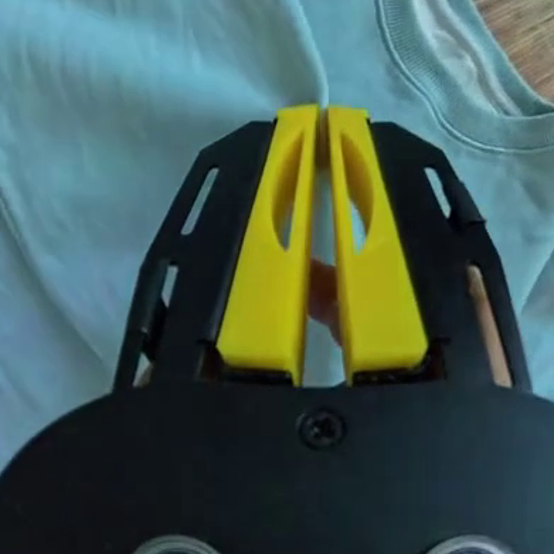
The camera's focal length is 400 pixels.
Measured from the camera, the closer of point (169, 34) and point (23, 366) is point (169, 34).
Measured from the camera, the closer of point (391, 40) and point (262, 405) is point (262, 405).
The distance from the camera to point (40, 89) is 213 millimeters.
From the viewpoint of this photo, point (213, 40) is 215 millimeters away.
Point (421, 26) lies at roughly 229 millimeters from the camera.
